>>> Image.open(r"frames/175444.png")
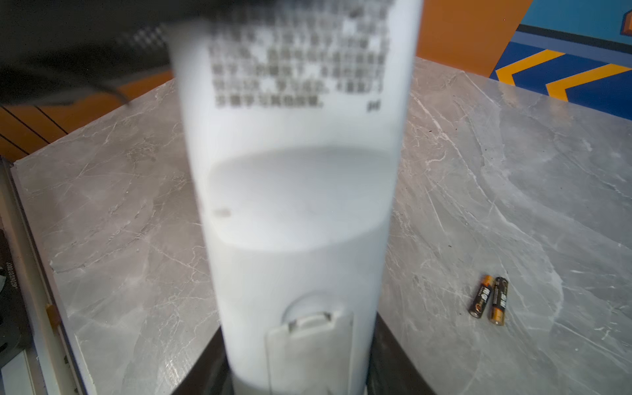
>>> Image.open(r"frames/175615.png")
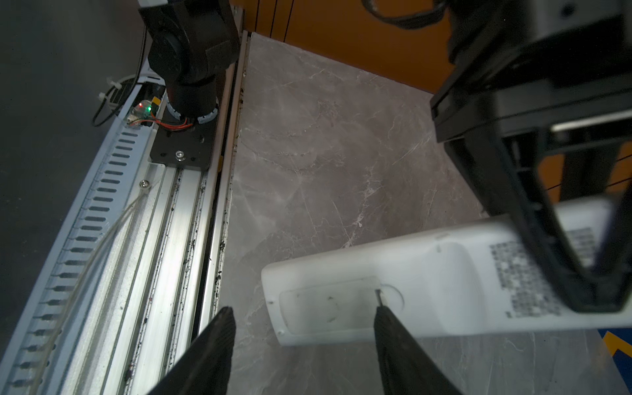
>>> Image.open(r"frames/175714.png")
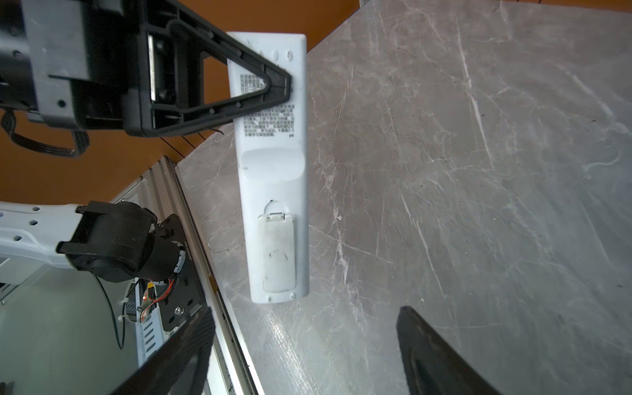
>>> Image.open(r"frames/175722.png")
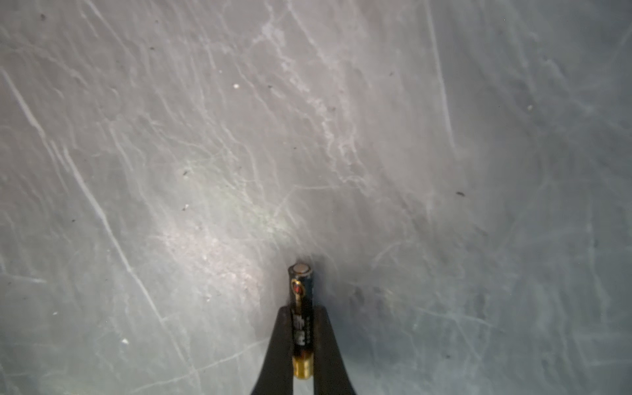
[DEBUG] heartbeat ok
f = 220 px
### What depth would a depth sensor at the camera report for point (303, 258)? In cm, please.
9.6 cm

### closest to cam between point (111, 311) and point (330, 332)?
point (330, 332)

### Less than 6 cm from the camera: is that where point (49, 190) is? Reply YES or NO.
NO

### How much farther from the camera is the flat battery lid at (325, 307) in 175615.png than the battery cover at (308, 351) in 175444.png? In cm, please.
6.4 cm

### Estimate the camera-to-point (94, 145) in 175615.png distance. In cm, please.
27.0 cm

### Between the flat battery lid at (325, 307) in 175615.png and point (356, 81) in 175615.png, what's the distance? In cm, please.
52.3 cm

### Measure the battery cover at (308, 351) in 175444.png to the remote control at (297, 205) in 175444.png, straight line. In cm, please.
3.8 cm

